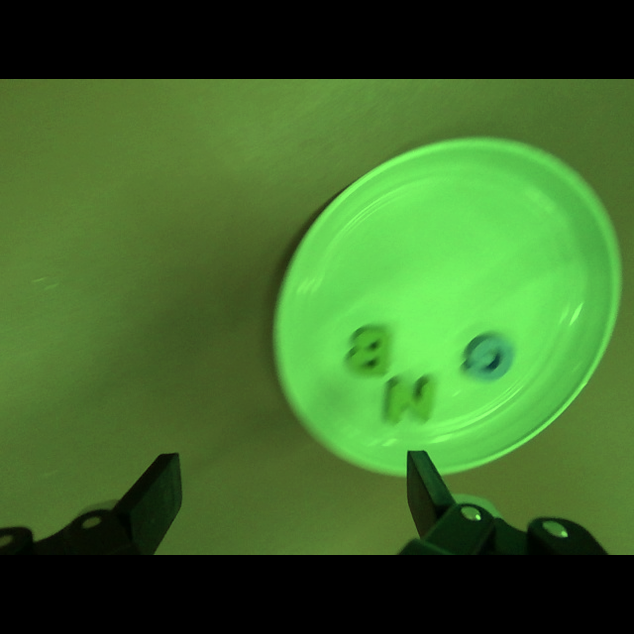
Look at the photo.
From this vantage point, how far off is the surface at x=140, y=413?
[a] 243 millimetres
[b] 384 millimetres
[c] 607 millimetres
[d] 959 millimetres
a
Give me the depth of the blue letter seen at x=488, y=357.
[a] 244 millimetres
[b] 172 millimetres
a
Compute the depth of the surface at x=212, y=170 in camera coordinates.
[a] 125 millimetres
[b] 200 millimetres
b
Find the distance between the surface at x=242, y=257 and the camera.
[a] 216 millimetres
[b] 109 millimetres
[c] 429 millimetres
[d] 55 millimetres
a
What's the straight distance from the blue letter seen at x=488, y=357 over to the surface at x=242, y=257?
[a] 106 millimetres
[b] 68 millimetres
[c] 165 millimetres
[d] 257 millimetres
c
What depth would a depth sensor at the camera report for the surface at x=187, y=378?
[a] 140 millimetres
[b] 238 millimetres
b
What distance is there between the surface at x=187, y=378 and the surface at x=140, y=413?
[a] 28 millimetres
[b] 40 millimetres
b
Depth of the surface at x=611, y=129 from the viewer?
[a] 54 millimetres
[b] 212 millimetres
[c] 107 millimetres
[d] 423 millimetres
b
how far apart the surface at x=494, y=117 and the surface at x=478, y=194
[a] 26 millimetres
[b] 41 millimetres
b
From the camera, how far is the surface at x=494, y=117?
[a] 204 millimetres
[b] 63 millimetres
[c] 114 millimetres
a
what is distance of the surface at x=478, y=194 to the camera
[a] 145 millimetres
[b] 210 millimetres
b
